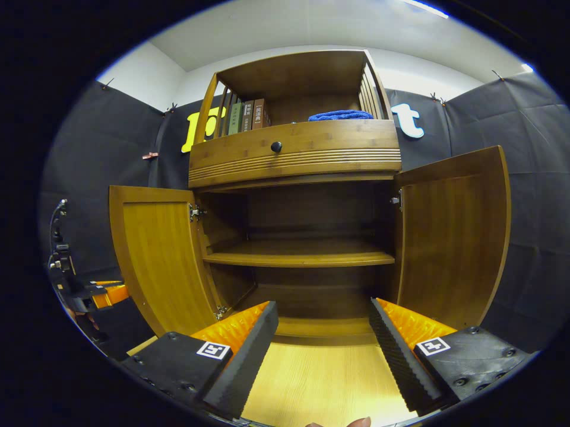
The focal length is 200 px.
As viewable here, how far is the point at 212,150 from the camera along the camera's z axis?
0.175m

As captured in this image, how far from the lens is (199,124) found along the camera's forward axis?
18.1 cm

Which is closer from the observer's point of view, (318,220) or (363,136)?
(363,136)

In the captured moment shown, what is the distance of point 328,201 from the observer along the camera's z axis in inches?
12.30

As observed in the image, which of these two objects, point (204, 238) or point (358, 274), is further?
point (358, 274)

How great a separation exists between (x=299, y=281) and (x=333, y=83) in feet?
1.332

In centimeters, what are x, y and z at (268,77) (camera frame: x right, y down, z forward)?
(-3.9, -24.0, 22.4)

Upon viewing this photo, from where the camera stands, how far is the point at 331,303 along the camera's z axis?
0.859ft

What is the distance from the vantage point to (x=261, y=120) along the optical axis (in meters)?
0.255

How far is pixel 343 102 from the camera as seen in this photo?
28.6 cm

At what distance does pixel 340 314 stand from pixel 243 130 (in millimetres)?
335

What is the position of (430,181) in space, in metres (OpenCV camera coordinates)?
(0.092, -0.025, 0.094)

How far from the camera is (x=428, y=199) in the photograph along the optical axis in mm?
99

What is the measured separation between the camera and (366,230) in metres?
0.302

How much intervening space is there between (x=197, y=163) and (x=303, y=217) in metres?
0.201

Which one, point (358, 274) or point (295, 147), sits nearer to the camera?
point (295, 147)

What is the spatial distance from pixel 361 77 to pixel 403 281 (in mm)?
334

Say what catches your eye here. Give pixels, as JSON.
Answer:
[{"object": "light wood floor", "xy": [324, 385]}]
